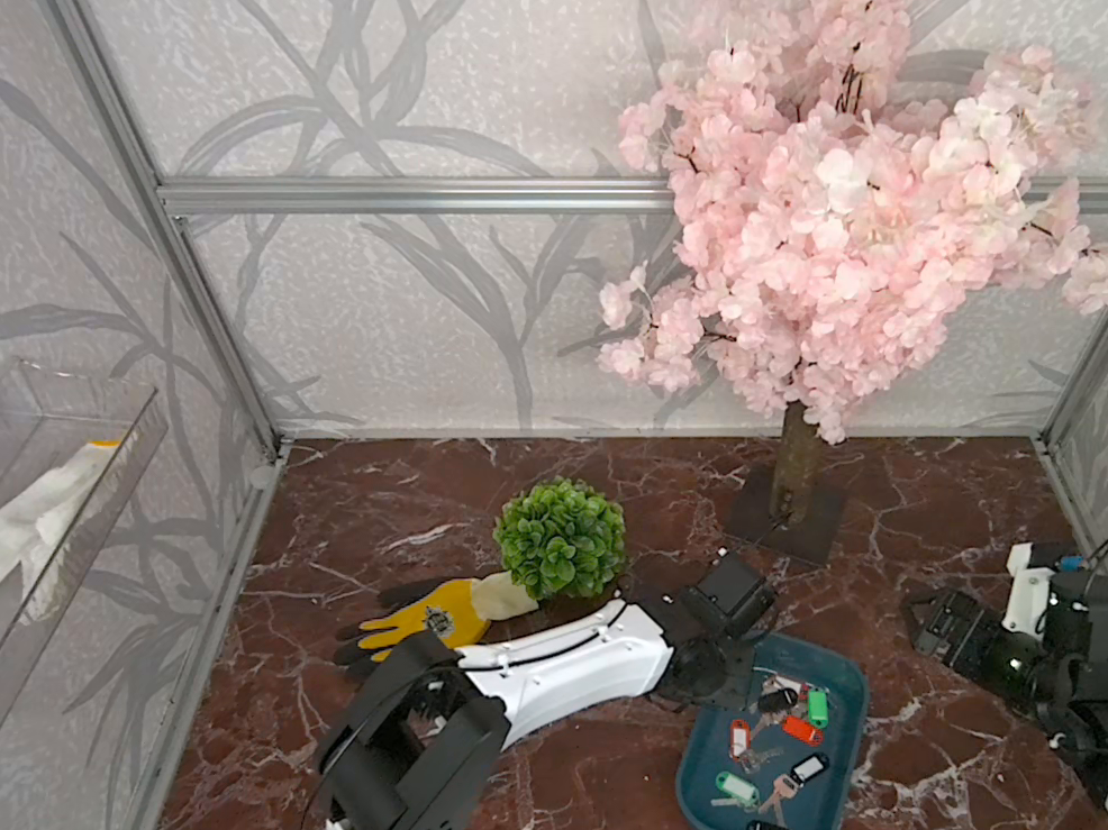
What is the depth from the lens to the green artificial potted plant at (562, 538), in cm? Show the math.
Physical size ~ 15.0 cm
Opposite edges: (505, 567), (620, 509)
Apparent size = sqrt((620 - 505)**2 + (567 - 509)**2) = 129 px
Focal length ~ 830 px
Depth = focal length * physical size / apparent size = 830 * 15.0 / 129 = 96.5 cm
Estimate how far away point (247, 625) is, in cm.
102.8
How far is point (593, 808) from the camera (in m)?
0.883
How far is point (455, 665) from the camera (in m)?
0.528
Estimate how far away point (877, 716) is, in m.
0.951
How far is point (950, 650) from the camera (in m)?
0.739
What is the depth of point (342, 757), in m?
0.518
